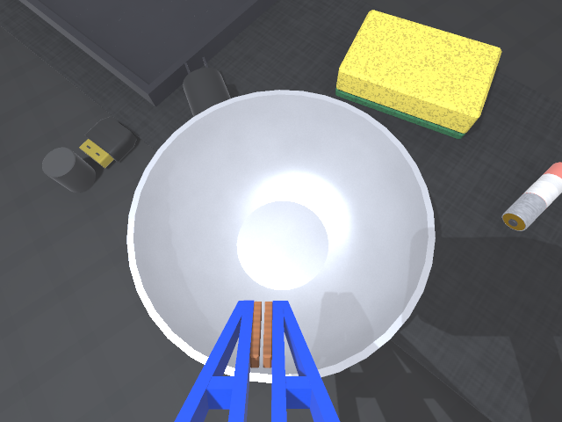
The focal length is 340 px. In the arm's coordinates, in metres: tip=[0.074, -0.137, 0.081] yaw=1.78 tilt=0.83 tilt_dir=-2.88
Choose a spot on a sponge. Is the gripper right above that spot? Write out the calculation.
Sponge: at (418, 73)
Going straight down, the gripper lands at: (276, 320)
Offset right in the picture ≈ 0.091 m
Offset up in the picture ≈ 0.149 m
Picture right, in the arm's axes = (cos(yaw), sin(yaw)) = (cos(1.78), sin(1.78)) = (-0.208, 0.978)
Picture up, in the arm's axes = (-sin(yaw), cos(yaw)) = (-0.978, -0.208)
Move = offset right * picture right + offset up * picture up = 0.091 * (-0.208, 0.978) + 0.149 * (-0.978, -0.208) = (-0.165, 0.058) m
New position = tip + move = (0.074, -0.137) + (-0.165, 0.058) = (-0.091, -0.079) m
Distance to move = sqrt((-0.165)^2 + 0.058^2) = 0.175 m
Lined up (within 0.02 m)? 0.175 >= 0.02, so no
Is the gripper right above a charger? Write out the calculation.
Charger: at (204, 89)
Going straight down, the gripper lands at: (276, 320)
Offset right in the picture ≈ -0.045 m
Offset up in the picture ≈ 0.138 m
Picture right, in the arm's axes = (cos(yaw), sin(yaw)) = (cos(1.78), sin(1.78)) = (-0.208, 0.978)
Picture up, in the arm's axes = (-sin(yaw), cos(yaw)) = (-0.978, -0.208)
Move = offset right * picture right + offset up * picture up = -0.045 * (-0.208, 0.978) + 0.138 * (-0.978, -0.208) = (-0.126, -0.073) m
New position = tip + move = (0.074, -0.137) + (-0.126, -0.073) = (-0.052, -0.210) m
Distance to move = sqrt((-0.126)^2 + (-0.073)^2) = 0.146 m
Lined up (within 0.02 m)? 0.146 >= 0.02, so no
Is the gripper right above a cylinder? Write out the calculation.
Cylinder: at (68, 170)
Going straight down, the gripper lands at: (276, 320)
Offset right in the picture ≈ -0.127 m
Offset up in the picture ≈ 0.087 m
Picture right, in the arm's axes = (cos(yaw), sin(yaw)) = (cos(1.78), sin(1.78)) = (-0.208, 0.978)
Picture up, in the arm's axes = (-sin(yaw), cos(yaw)) = (-0.978, -0.208)
Move = offset right * picture right + offset up * picture up = -0.127 * (-0.208, 0.978) + 0.087 * (-0.978, -0.208) = (-0.059, -0.142) m
New position = tip + move = (0.074, -0.137) + (-0.059, -0.142) = (0.015, -0.279) m
Distance to move = sqrt((-0.059)^2 + (-0.142)^2) = 0.154 m
Lined up (within 0.02 m)? 0.154 >= 0.02, so no
